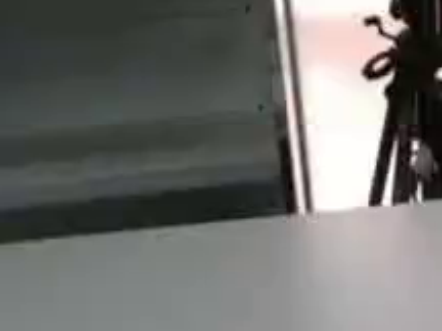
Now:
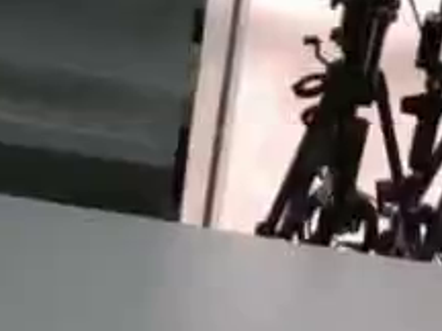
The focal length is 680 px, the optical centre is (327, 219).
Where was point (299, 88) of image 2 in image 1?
[370, 71]
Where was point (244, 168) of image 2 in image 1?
[334, 164]
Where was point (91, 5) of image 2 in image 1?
[152, 49]
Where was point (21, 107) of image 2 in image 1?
[120, 160]
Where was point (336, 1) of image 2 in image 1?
out of view
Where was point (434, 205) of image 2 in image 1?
out of view
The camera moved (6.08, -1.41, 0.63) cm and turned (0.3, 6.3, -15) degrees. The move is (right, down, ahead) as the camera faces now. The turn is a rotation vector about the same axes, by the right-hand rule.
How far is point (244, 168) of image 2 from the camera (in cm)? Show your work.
In image 1: (334, 164)
Lens distortion: small
Corrected for the turn = (334, 164) rotated by (-0.3, -6.3, 15) degrees = (273, 161)
Parallax in x = 273 − 244 = 29 px
Pixels from centre = 273 − 327 = -54 px
Depth = (focal length × move right − pixels from centre × move ahead) ÷ parallax = (680 × 6.08 − (-54) × 0.63) ÷ 29 = (4134.4 − (-34.02)) ÷ 29 = 4168.42 ÷ 29 = 143.7 cm
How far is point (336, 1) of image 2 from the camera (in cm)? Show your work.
In image 1: out of view, so can't triangulate
Depth ≈ 113.7 cm
